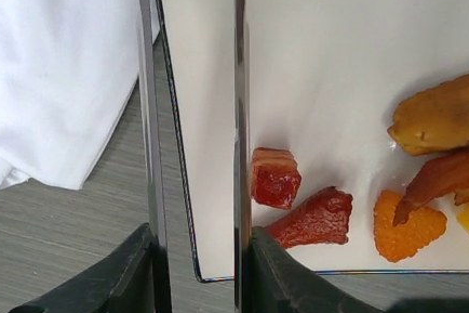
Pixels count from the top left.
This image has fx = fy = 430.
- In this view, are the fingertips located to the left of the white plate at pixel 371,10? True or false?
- True
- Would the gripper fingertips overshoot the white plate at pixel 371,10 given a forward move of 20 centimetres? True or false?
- True
